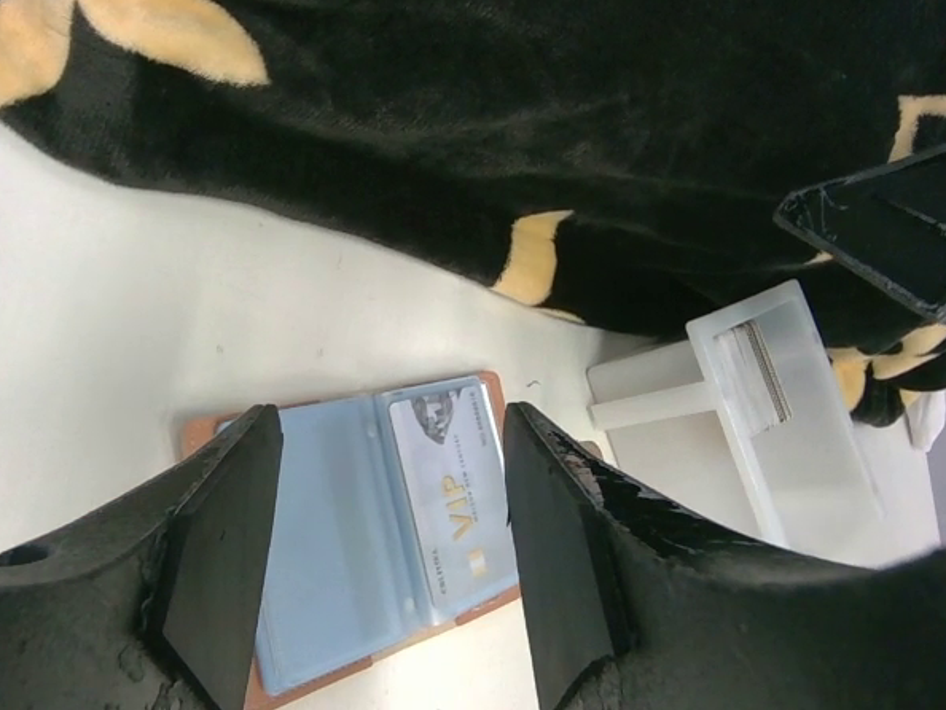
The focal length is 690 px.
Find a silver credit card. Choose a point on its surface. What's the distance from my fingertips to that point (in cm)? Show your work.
Where the fingertips would meet: pixel (392, 419), depth ~ 14.9 cm
Silver credit card: pixel (443, 427), depth ~ 30.0 cm
Forward = object depth - fingertip depth = 30.0 - 14.9 = 15.1 cm
Right of the fingertips ~ 2.0 cm
Down from the fingertips ~ 2.2 cm
Distance = sqrt(forward**2 + right**2 + down**2) = sqrt(15.1**2 + 2.0**2 + 2.2**2) = 15.4 cm
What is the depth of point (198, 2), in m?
0.24
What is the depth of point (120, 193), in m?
0.26
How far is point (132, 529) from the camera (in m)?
0.08
